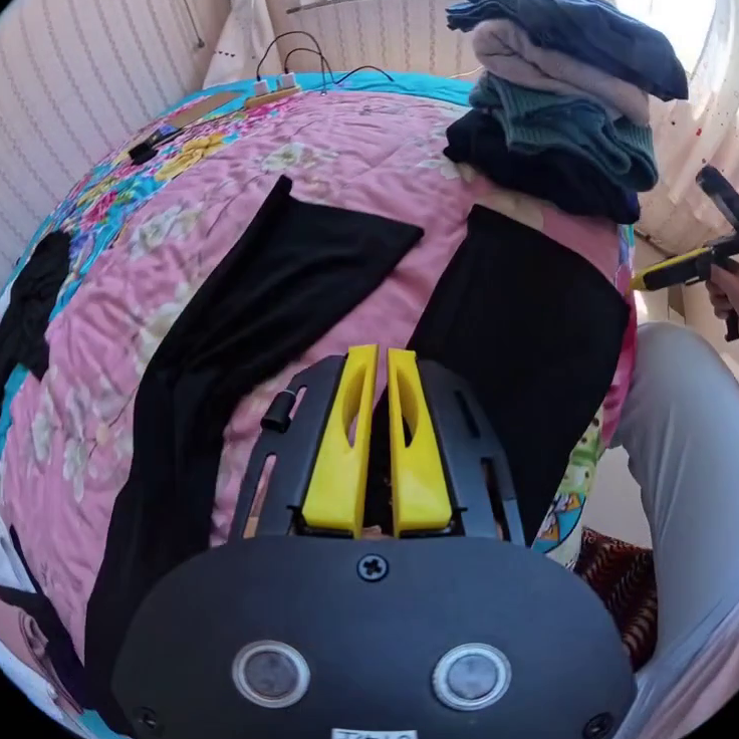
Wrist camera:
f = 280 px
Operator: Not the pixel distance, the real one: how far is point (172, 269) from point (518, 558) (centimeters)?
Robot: around 52.5 cm
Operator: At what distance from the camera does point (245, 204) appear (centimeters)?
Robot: around 40.3 cm
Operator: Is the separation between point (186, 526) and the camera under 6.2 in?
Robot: nope
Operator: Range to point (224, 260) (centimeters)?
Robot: around 35.0 cm
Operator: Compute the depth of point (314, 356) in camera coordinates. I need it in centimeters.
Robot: around 29.1 cm
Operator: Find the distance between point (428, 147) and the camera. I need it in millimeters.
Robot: around 440 mm
